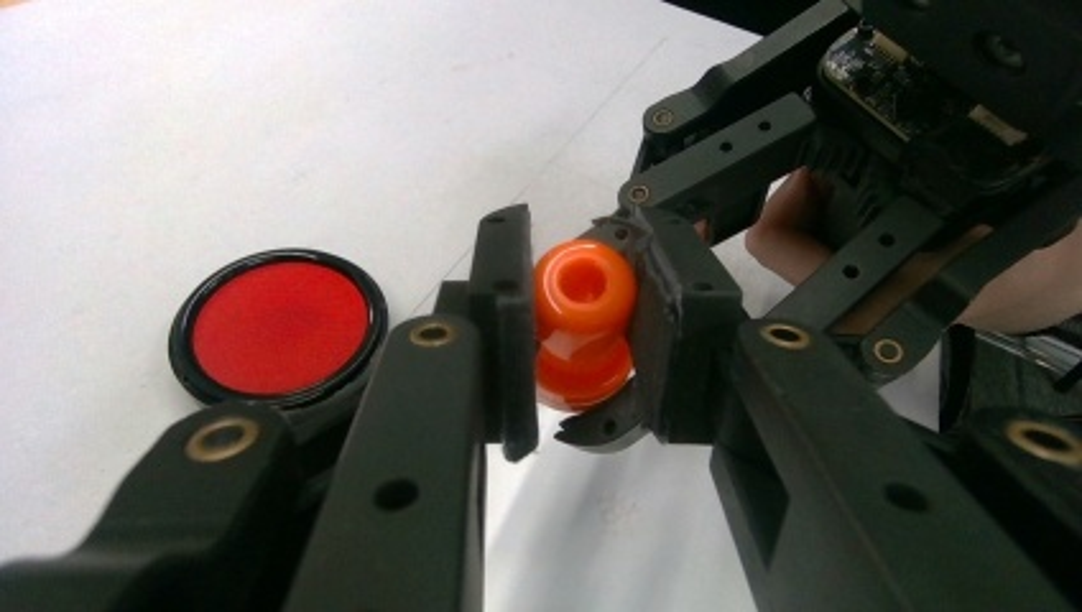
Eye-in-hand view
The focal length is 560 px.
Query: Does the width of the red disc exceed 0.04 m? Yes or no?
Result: Yes.
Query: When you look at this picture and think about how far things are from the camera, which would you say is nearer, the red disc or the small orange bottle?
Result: The small orange bottle.
